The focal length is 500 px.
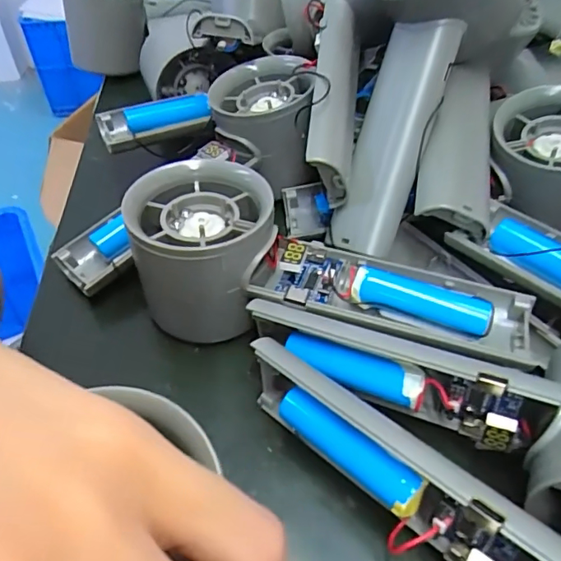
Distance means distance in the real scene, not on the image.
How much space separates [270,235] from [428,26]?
0.119 meters

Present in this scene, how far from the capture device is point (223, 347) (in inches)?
8.45

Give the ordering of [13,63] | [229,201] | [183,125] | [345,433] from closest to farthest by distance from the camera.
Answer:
[345,433], [229,201], [183,125], [13,63]

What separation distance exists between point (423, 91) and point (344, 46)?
0.050 m

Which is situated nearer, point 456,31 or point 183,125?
point 456,31

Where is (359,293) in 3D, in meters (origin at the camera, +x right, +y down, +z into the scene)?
(0.030, 0.005, 0.192)

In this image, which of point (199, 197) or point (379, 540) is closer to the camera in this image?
point (379, 540)

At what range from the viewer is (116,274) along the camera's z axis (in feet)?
0.747

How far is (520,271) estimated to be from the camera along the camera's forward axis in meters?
0.197

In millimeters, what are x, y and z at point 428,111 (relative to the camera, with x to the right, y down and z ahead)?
(64, -74, 220)

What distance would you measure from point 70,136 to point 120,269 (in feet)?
2.762

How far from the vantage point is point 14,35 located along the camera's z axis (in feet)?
5.697

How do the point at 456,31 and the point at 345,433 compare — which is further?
the point at 456,31

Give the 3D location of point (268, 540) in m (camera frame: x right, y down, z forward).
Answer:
(-0.002, 0.050, 0.098)

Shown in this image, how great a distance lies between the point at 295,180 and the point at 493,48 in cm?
11.3

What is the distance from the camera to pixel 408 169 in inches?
8.77

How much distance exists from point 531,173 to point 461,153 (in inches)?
1.27

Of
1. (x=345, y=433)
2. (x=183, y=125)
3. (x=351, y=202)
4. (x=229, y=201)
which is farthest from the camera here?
(x=183, y=125)

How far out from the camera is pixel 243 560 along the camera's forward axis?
9.7 centimetres

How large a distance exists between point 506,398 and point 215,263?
0.106 m

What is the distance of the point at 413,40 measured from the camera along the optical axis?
0.738ft

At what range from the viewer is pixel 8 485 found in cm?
7.9

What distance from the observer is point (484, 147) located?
230mm
